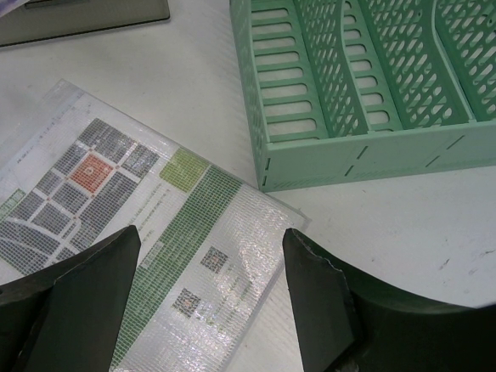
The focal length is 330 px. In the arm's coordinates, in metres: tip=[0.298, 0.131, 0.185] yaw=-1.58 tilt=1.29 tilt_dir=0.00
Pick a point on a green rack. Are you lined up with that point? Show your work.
Green rack: at (370, 83)
Spot straight below the gripper: (220, 288)
Offset right in the picture ≈ 0.167 m
Offset up in the picture ≈ 0.224 m
Picture right, in the arm's axes = (cos(yaw), sin(yaw)) = (cos(-1.58), sin(-1.58)) = (-0.009, -1.000)
Picture up, in the arm's axes = (-sin(yaw), cos(yaw)) = (1.000, -0.009)
Move = offset right * picture right + offset up * picture up = 0.167 * (-0.009, -1.000) + 0.224 * (1.000, -0.009) = (0.222, -0.169) m
Goal = tip + move = (0.298, 0.131) + (0.222, -0.169) = (0.520, -0.038) m
Distance to move = sqrt(0.222^2 + (-0.169)^2) = 0.279 m
Lined up (within 0.02 m)? 0.279 >= 0.02, so no
